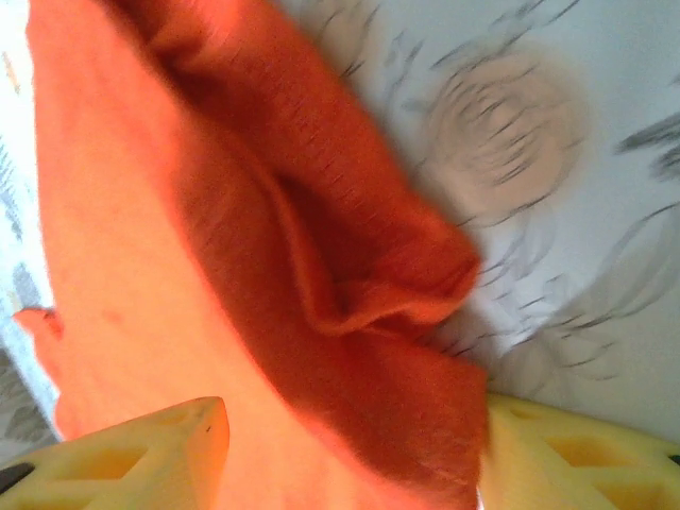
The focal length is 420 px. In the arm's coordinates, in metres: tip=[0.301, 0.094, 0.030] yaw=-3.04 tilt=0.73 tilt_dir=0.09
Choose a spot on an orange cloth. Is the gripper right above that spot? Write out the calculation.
Orange cloth: pixel (247, 254)
Where the gripper would land: (348, 412)
Error right in the picture: about -0.026 m
Error up in the picture: about 0.033 m
Picture right, in the arm's axes = (cos(yaw), sin(yaw)) = (cos(-3.04), sin(-3.04)) = (-0.995, -0.101)
Picture up, in the arm's axes = (-sin(yaw), cos(yaw)) = (0.101, -0.995)
Move = error right * picture right + error up * picture up = -0.026 * (-0.995, -0.101) + 0.033 * (0.101, -0.995) = (0.029, -0.030) m
Target = tip + move = (0.301, 0.094) + (0.029, -0.030) = (0.330, 0.064) m
Length of the move = sqrt(0.029^2 + (-0.030)^2) = 0.042 m
Lined up (within 0.02 m)? 0.042 >= 0.02, so no
